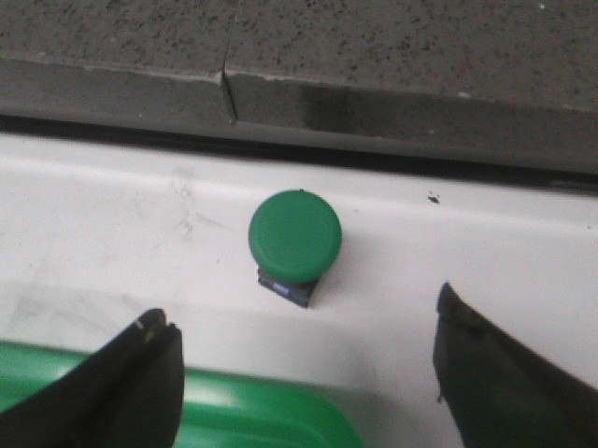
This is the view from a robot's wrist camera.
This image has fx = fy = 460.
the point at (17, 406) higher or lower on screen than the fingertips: lower
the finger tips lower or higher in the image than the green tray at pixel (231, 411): higher
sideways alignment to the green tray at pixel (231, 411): 32 mm left
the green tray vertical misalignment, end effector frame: 81 mm down
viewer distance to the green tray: 202 mm
